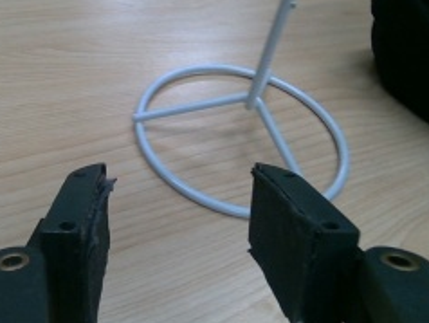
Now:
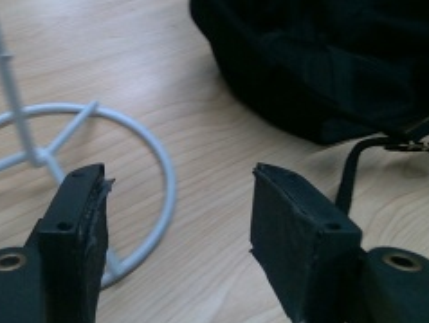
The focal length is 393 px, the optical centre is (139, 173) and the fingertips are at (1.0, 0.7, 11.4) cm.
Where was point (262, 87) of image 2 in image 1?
out of view
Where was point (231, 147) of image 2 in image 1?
[389, 131]
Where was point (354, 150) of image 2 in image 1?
out of view
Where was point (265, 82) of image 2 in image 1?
out of view
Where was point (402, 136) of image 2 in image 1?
out of view
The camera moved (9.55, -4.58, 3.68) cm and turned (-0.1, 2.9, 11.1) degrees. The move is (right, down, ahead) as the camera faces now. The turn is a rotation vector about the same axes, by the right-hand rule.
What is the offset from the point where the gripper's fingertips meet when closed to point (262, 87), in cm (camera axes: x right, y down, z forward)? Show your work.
In image 1: out of view, so can't triangulate
Estimated depth ≈ 23.4 cm
Right of the camera = (x - centre x) × depth / focal length = (262 - 139) × 23.4 / 393 = 7.3 cm
Down from the camera = (y - centre y) × depth / focal length = (87 - 173) × 23.4 / 393 = -5.1 cm
From the fingertips = (right, down, depth) - fingertips = (7.3, -5.1, 23.4) - (1.0, 0.7, 11.4) = (6.3, -5.8, 12.0) cm
If I closed now, would that point be between the fingertips? no
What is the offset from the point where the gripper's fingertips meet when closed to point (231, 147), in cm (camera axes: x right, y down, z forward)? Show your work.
In image 1: (389, 131)
Lens distortion: small
Corrected for the turn = (389, 131) rotated by (0.1, -2.9, -11.1) degrees = (350, 87)
Parallax in x = 350 - 231 = 119 px
Pixels from centre = 350 - 139 = 211 px
Depth = (focal length × move right - pixels from centre × move ahead) / parallax = (393 × 9.55 - 211 × 3.68) / 119 = (3753.15 - 776.48) / 119 = 2976.67 / 119 = 25.0 cm
Right of the camera = (x - centre x) × depth / focal length = (231 - 139) × 25.0 / 393 = 5.9 cm
Down from the camera = (y - centre y) × depth / focal length = (147 - 173) × 25.0 / 393 = -1.7 cm
From the fingertips = (right, down, depth) - fingertips = (5.9, -1.7, 25.0) - (1.0, 0.7, 11.4) = (4.9, -2.4, 13.6) cm
If I closed now, would that point be between the fingertips? no
